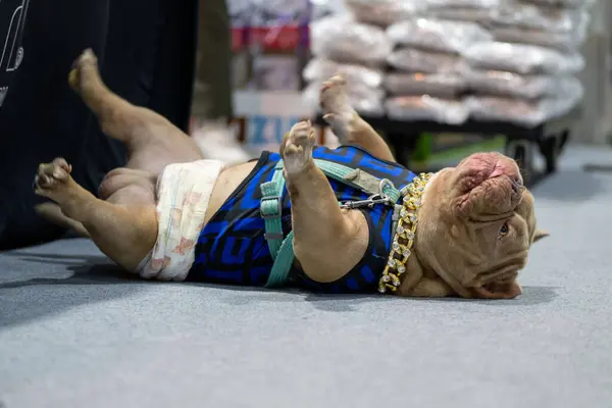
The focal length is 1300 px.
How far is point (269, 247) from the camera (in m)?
1.477
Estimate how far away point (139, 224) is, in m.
1.488
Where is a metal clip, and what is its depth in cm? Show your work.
Pixel: (371, 198)
Endpoints: (340, 207), (393, 186)
Span in the image = √((393 - 340)² + (207 - 186)²) = 57 px
Physical span ≈ 6.5 cm
Distance = focal length × physical span / span in the image = 1300 × 6.5 / 57 = 148.2 cm
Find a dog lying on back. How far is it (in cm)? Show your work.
Pixel: (296, 209)
Endpoints: (39, 176), (545, 234)
Span in the image = √((545 - 39)² + (234 - 176)²) = 509 px
Physical span ≈ 57.9 cm
Distance = focal length × physical span / span in the image = 1300 × 57.9 / 509 = 147.9 cm
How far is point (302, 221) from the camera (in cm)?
139.2
